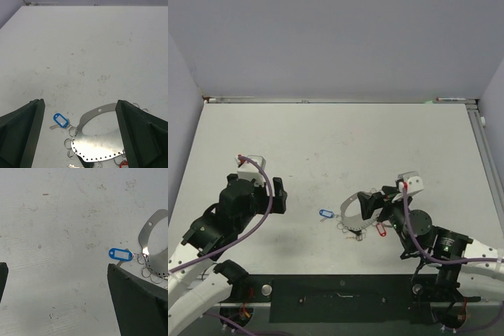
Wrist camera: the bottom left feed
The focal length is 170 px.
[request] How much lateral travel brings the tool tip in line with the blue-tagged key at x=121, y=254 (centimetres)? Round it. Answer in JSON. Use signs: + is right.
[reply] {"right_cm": 12}
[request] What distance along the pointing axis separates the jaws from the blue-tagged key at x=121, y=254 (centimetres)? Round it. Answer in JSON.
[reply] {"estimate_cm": 13}
